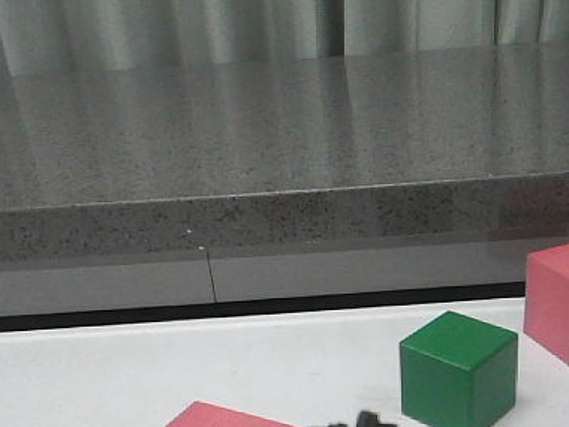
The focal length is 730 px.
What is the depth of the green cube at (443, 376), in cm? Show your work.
Real size ≈ 6.3 cm
Edges: (402, 376), (515, 376)
Size in pixels = 515 - 402 = 113 px
Distance = focal length × real size / size in pixels = 730 × 6.3 / 113 = 40.7 cm
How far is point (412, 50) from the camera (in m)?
1.086
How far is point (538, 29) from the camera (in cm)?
106.2
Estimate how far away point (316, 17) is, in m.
1.033
